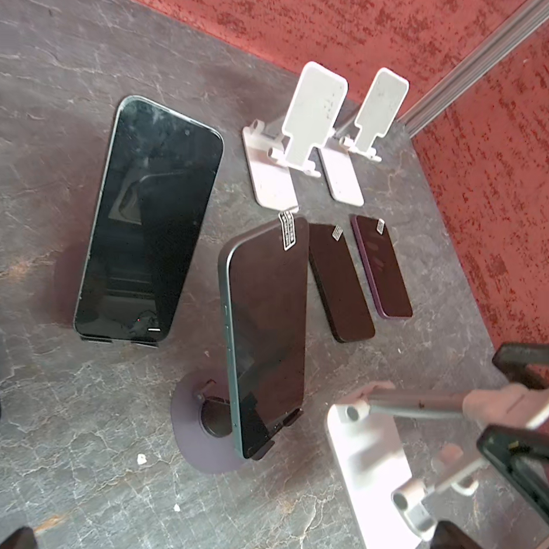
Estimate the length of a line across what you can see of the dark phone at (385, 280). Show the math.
True span: about 14.6 cm
Edges: (367, 217), (396, 318)
Apparent span = sqrt((396 - 367)^2 + (318 - 217)^2) = 105 px
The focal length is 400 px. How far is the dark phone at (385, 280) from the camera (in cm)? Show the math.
Distance from the camera = focal length * true span / apparent span = 400 * 14.6 / 105 = 55.6 cm
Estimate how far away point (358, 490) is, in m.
0.260
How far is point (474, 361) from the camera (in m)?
0.620
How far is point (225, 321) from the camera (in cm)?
21.5
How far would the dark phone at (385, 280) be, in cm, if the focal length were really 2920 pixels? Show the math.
Distance from the camera = focal length * true span / apparent span = 2920 * 14.6 / 105 = 406.0 cm
